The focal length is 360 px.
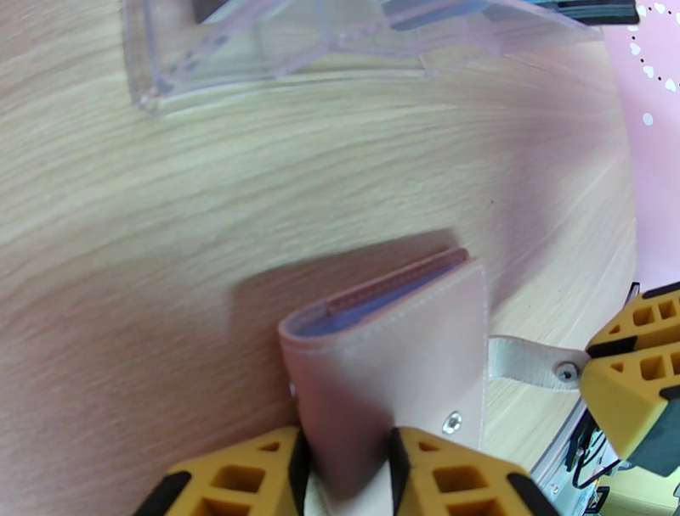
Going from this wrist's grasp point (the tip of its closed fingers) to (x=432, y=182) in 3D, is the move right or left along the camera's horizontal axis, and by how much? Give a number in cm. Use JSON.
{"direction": "right", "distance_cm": 2.7}

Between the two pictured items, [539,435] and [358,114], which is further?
[539,435]

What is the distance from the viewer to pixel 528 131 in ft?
0.51

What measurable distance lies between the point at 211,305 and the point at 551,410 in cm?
25.3

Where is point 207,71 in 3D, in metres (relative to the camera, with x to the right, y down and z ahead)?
(-0.031, -0.045, 0.069)

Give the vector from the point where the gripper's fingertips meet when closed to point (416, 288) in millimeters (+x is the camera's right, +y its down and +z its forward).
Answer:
(19, -42, 10)

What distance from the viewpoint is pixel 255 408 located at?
8.5 centimetres

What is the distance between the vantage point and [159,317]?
70 mm

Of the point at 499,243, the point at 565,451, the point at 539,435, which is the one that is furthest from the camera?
the point at 565,451

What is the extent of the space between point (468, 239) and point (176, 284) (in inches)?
3.98

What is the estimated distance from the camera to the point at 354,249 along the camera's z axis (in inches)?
3.87

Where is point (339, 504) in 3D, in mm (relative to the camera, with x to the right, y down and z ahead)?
(-1, 68, 84)

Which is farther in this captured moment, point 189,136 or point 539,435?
point 539,435

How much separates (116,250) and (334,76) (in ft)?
0.23

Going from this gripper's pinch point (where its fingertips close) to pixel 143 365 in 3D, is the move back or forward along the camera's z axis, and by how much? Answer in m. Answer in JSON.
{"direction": "back", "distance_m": 0.022}

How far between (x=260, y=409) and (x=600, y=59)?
1.686 ft

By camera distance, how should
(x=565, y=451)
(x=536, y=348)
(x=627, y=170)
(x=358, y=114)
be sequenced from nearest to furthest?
(x=358, y=114) < (x=536, y=348) < (x=565, y=451) < (x=627, y=170)

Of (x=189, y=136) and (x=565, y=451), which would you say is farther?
(x=565, y=451)

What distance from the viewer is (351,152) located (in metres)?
0.10

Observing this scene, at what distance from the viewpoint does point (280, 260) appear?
8.6cm

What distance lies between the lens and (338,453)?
0.08 m

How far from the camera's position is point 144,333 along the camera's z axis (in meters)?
0.07

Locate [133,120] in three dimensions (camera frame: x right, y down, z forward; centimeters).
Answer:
(-4.5, -3.1, 6.2)

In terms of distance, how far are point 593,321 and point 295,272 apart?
30.2cm

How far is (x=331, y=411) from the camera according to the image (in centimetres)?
7.6

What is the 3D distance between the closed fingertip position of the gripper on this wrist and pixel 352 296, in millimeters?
40

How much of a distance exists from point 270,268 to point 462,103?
3.81 inches
